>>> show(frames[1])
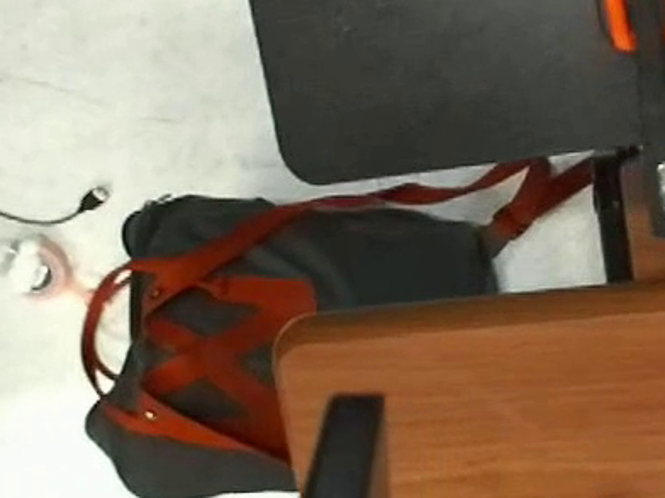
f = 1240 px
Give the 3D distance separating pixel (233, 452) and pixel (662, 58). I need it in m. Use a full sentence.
In the real scene, pixel (233, 452) and pixel (662, 58) are separated by 0.9 meters, point to point.
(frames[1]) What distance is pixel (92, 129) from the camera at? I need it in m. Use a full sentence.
Seen from the camera, pixel (92, 129) lies at a depth of 1.4 meters.
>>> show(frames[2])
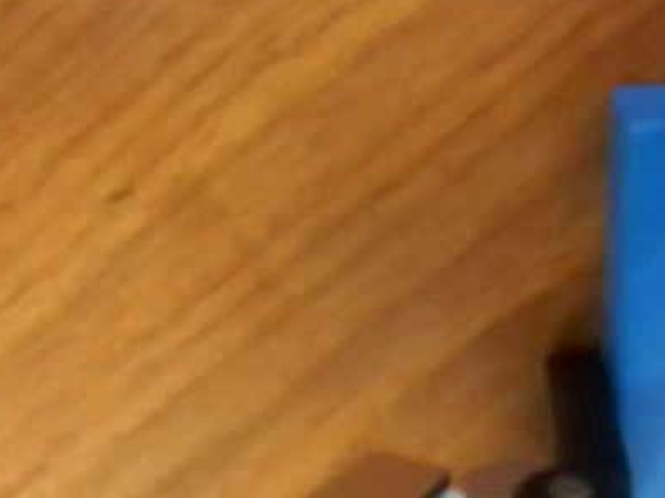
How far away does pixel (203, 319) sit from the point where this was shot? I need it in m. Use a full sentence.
The z-distance from the camera to pixel (203, 319) is 0.2 meters.
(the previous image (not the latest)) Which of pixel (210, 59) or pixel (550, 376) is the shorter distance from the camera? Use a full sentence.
Of pixel (210, 59) and pixel (550, 376), the shallower in depth is pixel (550, 376).
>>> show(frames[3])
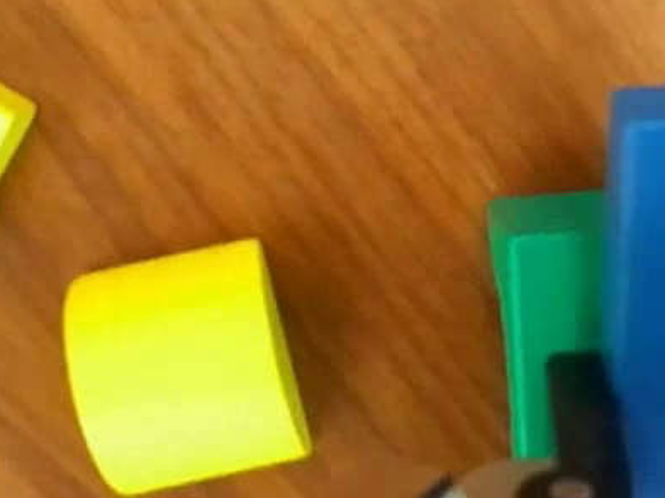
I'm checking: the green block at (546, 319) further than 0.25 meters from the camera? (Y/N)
N
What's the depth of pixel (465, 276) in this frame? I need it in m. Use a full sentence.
The camera's distance to pixel (465, 276) comes out to 0.2 meters.
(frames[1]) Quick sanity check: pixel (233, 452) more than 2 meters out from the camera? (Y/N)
N
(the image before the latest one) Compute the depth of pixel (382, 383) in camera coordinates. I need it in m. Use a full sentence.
The camera sees pixel (382, 383) at a depth of 0.2 meters.
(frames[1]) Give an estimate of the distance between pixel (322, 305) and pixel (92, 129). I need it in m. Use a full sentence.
The direct distance between pixel (322, 305) and pixel (92, 129) works out to 0.4 meters.
